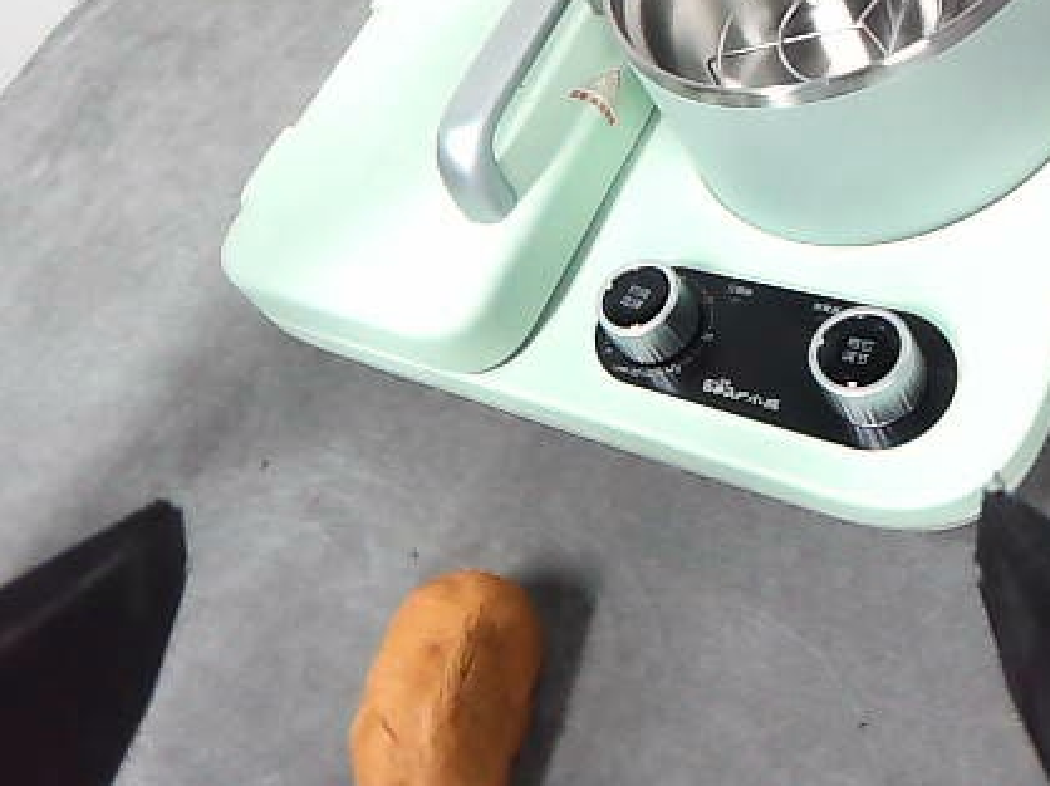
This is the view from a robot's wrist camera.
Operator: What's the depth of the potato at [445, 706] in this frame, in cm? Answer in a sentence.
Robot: From the lens, the potato at [445, 706] is about 37.9 cm away.
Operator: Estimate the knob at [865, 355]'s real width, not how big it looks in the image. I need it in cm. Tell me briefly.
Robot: Width-wise, the knob at [865, 355] comes in at 3.2 cm.
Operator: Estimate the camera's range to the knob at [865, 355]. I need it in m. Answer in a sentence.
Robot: In this image, the depth of the knob at [865, 355] is roughly 0.356 m.
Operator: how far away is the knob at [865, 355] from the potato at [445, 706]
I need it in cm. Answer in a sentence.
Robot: The segment joining the potato at [445, 706] and the knob at [865, 355] has a length of 18.1 cm.
